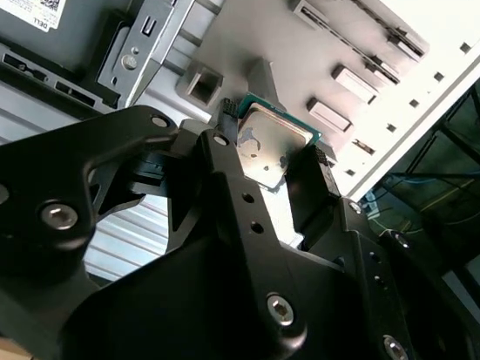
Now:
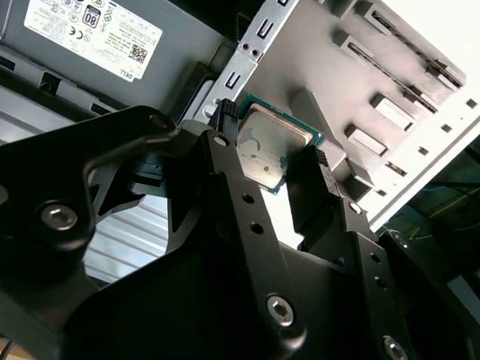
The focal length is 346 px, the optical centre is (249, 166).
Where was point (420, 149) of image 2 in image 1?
[388, 126]
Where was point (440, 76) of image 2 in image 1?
[400, 43]
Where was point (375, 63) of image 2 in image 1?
[331, 29]
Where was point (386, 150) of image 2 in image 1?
[350, 125]
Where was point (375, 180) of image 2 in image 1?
[340, 157]
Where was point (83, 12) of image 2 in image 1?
out of view
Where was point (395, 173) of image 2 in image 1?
[363, 151]
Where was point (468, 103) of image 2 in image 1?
[435, 76]
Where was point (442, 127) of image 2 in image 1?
[410, 103]
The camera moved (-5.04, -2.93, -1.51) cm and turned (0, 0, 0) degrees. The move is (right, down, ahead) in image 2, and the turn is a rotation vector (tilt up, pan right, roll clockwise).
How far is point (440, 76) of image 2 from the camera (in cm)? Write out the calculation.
Match in image 1: (400, 43)
Lens distortion: small
With the camera's turn undone = (400, 43) rotated by (0, 0, 0) degrees = (400, 43)
Shift in x = 400 - 440 = -40 px
Pixels from centre = 400 - 249 = 151 px
Depth = (focal length · move right - pixels from centre · move ahead) / shift = (346 · (-5.04) - 151 · (-1.51)) / (-40) = (-1743.84 - (-228.01)) / (-40) = -1515.83 / (-40) = 37.9 cm
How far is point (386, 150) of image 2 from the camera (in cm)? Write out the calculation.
Match in image 1: (350, 125)
Lens distortion: small
With the camera's turn undone = (350, 125) rotated by (0, 0, 0) degrees = (350, 125)
Shift in x = 350 - 386 = -36 px
Pixels from centre = 350 - 249 = 101 px
Depth = (focal length · move right - pixels from centre · move ahead) / shift = (346 · (-5.04) - 101 · (-1.51)) / (-36) = (-1743.84 - (-152.51)) / (-36) = -1591.33 / (-36) = 44.2 cm
